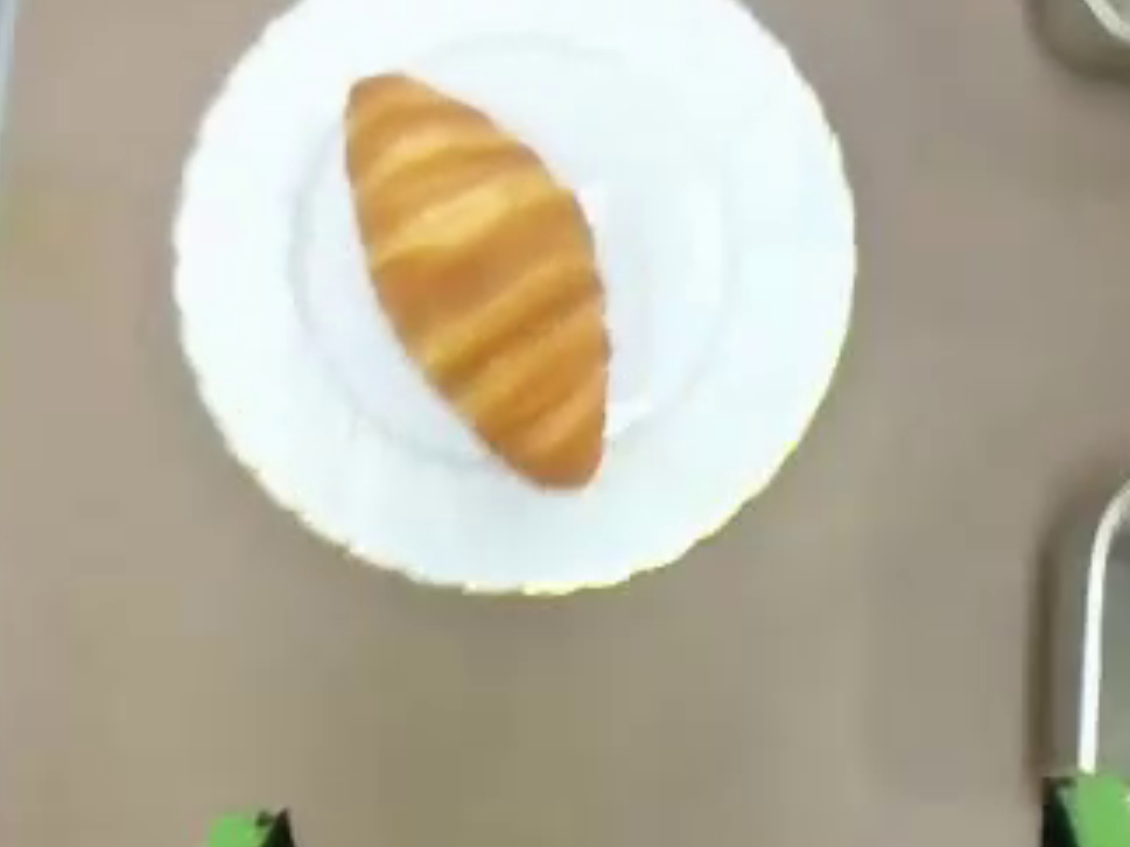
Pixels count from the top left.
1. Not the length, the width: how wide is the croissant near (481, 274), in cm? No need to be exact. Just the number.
7
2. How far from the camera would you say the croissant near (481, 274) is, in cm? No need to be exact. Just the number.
36
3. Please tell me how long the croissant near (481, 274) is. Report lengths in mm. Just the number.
127
